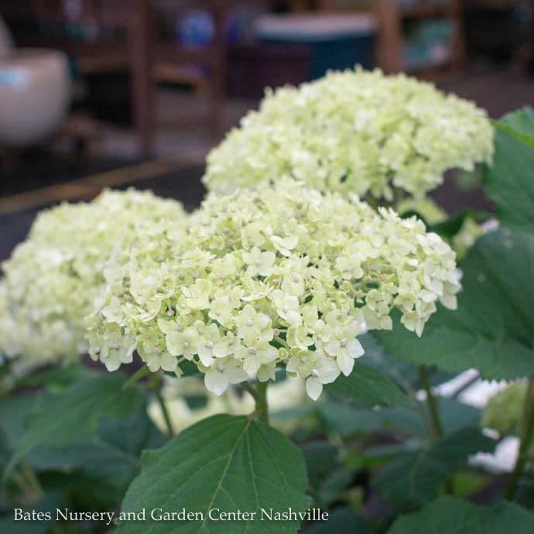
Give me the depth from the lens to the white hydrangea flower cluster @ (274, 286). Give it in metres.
0.576
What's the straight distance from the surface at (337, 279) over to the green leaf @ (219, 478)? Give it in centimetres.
10.9
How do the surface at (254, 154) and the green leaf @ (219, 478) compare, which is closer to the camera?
green leaf @ (219, 478)
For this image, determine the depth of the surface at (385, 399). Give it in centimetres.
60.4
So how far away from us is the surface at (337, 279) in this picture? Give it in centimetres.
58.7
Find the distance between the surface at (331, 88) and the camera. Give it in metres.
0.763
